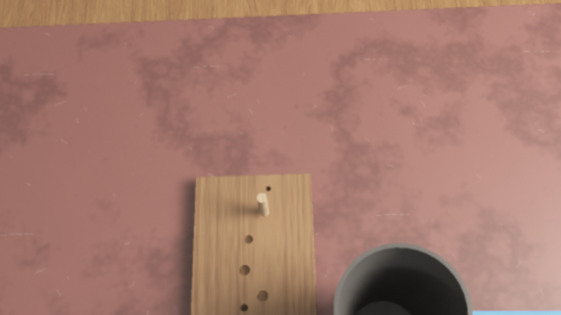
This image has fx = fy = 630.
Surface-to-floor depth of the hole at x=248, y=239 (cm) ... 0.4
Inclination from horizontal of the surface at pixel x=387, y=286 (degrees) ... 83
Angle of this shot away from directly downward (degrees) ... 26
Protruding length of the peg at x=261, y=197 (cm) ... 3.1
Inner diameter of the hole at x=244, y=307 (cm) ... 0.6
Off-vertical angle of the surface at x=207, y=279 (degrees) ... 90
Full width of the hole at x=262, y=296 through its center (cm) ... 0.9
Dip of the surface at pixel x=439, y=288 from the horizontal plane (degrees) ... 83
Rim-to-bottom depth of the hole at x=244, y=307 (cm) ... 0.6
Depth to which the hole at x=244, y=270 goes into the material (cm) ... 0.4
